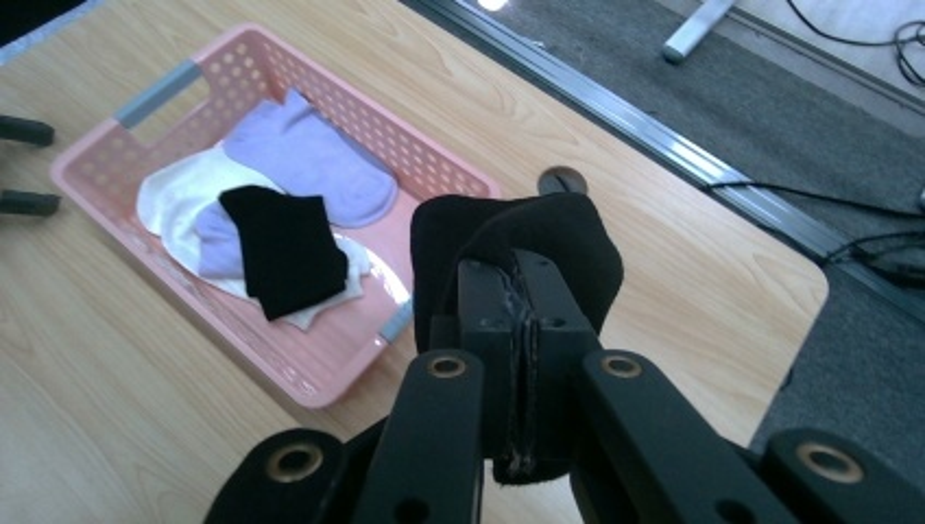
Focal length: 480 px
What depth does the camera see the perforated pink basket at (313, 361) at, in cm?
Its depth is about 39.3 cm.
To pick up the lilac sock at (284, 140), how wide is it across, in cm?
Around 7.5 cm, I'd say.
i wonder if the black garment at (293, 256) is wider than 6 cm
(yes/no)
Yes.
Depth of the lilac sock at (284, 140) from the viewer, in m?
0.463 m from the camera.
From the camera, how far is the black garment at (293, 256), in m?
It's about 0.408 m away.
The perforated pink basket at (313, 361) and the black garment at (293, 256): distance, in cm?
My estimate is 9.1 cm.
